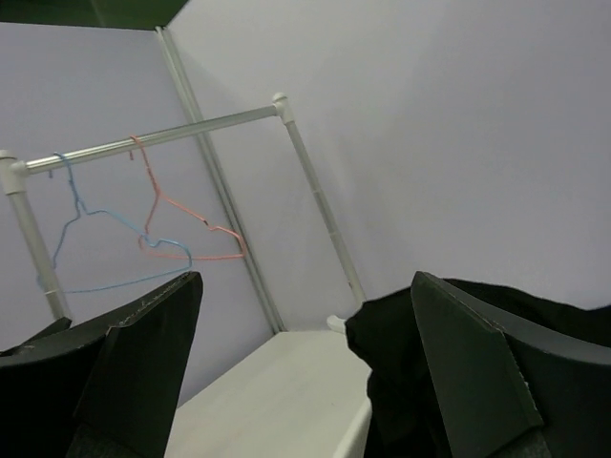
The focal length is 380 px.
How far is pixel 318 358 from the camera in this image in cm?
83.8

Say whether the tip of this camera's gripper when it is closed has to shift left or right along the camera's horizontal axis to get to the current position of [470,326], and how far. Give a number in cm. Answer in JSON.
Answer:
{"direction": "right", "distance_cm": 4.4}

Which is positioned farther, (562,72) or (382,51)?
(382,51)

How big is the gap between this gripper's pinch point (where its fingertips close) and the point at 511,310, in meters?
0.17

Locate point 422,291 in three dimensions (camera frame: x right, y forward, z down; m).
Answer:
(0.042, 0.137, 0.021)

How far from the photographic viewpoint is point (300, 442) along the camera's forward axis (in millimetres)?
570

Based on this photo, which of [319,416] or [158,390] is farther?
[319,416]

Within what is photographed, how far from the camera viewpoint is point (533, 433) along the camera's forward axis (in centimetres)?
7.1

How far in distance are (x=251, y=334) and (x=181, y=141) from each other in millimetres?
582

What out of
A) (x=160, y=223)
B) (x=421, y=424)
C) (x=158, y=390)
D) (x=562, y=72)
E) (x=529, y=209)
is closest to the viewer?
(x=158, y=390)

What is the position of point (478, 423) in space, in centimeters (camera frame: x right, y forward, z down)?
(4.2, 9.3, 4.8)

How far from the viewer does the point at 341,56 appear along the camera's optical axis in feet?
2.48

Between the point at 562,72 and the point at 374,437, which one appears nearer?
the point at 374,437

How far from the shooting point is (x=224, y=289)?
105.0 cm

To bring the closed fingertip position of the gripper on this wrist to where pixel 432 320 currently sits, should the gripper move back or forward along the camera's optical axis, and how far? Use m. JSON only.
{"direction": "back", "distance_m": 0.022}

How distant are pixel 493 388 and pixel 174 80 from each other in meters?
1.16

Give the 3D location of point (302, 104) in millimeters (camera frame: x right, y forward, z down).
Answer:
(-16, 846, -292)

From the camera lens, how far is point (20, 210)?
52.1 centimetres

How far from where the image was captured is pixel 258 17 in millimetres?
846

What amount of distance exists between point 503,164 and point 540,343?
2.118 feet

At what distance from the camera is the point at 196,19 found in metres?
0.96

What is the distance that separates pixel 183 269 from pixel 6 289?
1.204 feet

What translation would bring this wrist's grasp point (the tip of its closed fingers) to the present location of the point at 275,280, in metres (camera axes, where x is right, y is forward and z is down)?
(-0.097, 0.942, 0.117)

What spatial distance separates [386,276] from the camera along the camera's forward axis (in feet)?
2.80

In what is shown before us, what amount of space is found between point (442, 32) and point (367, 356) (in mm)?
586

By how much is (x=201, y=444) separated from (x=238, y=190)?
0.64 m

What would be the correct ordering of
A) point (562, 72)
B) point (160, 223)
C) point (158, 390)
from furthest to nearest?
point (160, 223)
point (562, 72)
point (158, 390)
